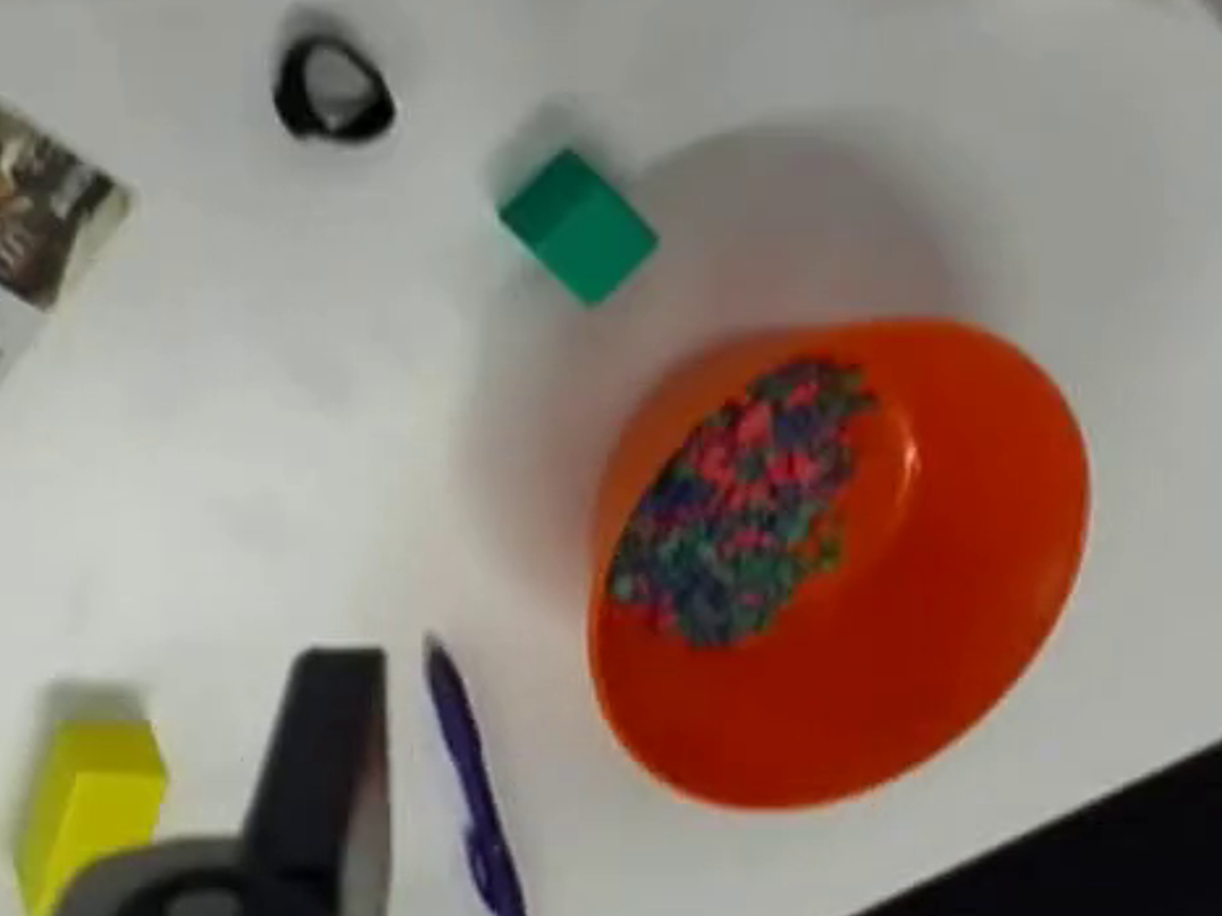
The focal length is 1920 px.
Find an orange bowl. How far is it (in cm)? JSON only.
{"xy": [930, 673], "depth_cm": 65.3}
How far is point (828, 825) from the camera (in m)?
0.740
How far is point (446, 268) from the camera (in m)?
0.566
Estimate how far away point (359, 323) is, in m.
0.565
